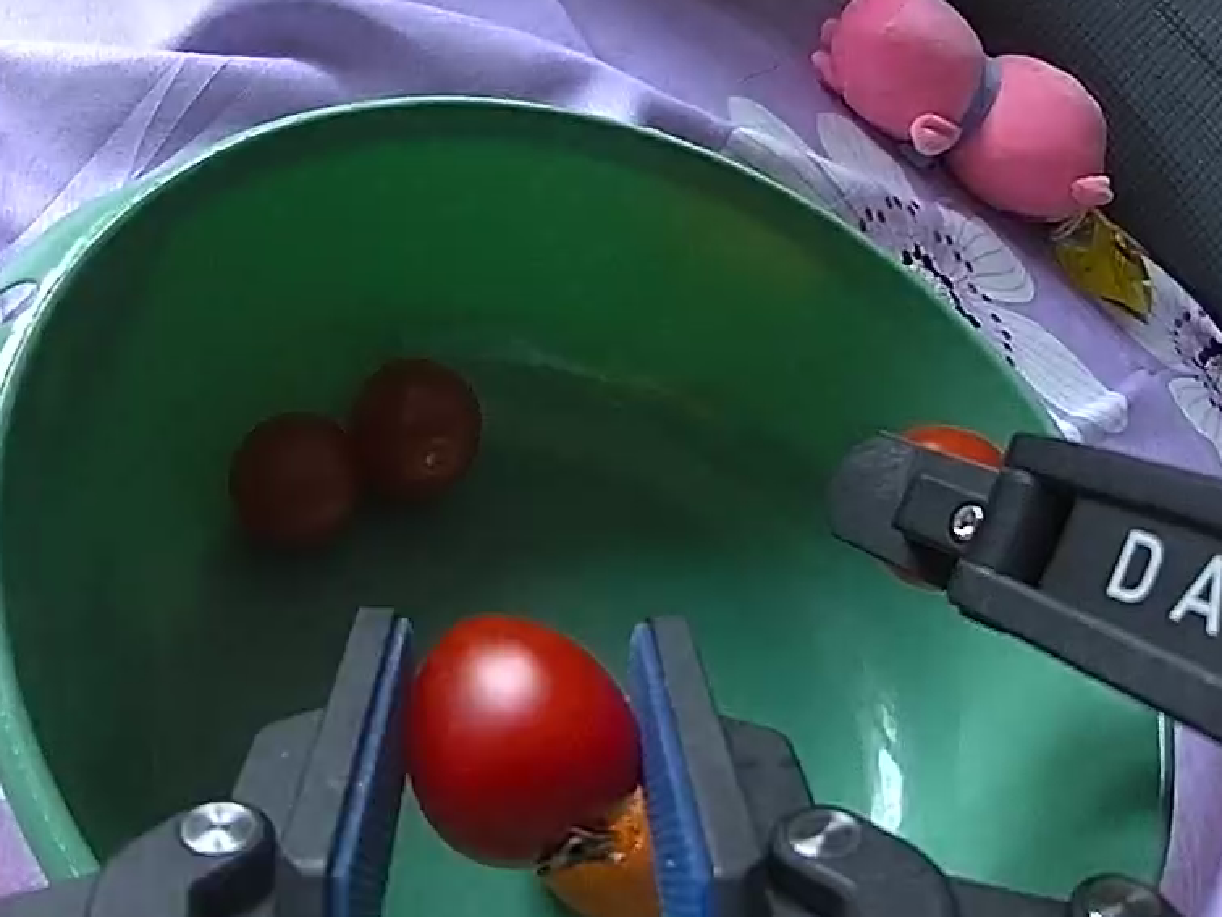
Along the horizontal axis of the image, is the brown round fruit located at column 417, row 421 left or right of the pink toy?
left
The location of the pink toy located at column 1019, row 128: how do I move the green bowl located at column 669, row 340 there, using the camera's left/right, up/down and forward/back?
right by 22 cm; up by 13 cm; forward by 23 cm
Look at the brown round fruit located at column 417, row 421. Is the pink toy farther from the camera than that, or closer?
farther
Using the large tomato located at column 516, row 726 as the baseline, is the pink toy farther from the camera or closer to it?
farther
I need the large tomato located at column 516, row 726 at the pink toy. Do I move it left or right in the picture?
right
To land on the large tomato located at column 516, row 726, should the brown round fruit located at column 417, row 421 move up or down on screen?
down
Is the brown round fruit located at column 417, row 421 wider than what fits between fingers that open to 1.4 cm?
yep
